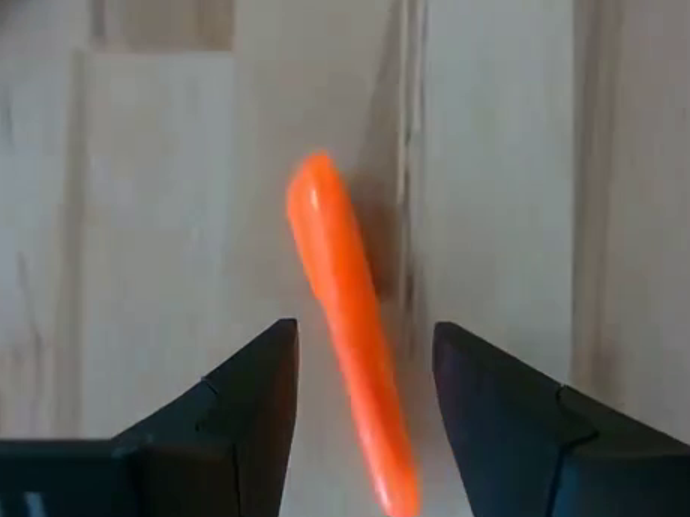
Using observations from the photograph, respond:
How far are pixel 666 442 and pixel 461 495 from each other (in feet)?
0.200

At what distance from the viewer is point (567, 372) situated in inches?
4.38

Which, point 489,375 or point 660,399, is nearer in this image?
point 489,375

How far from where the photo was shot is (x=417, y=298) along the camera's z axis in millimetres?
113

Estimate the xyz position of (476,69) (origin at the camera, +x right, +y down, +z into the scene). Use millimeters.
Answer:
(31, -44, 114)

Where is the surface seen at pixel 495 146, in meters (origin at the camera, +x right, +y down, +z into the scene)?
(0.035, -0.026, 0.113)

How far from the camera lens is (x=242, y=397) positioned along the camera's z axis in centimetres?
6.8

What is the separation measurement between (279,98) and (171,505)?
0.318 ft

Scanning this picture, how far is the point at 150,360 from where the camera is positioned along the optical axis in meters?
0.114

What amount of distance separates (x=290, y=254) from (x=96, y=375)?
0.180 ft

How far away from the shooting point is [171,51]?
0.116 m

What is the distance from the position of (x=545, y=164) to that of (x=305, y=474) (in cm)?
9.1

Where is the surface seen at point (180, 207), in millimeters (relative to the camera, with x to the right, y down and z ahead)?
(-39, -12, 115)

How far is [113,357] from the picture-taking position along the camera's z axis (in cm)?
11.4

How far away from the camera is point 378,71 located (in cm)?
11.5

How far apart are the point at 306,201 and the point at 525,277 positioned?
53mm

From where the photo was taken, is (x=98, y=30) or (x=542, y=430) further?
(x=98, y=30)

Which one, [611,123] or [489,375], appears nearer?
[489,375]

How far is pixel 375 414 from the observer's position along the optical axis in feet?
0.322

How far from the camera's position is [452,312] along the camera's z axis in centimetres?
11.2

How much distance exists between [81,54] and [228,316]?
0.242ft
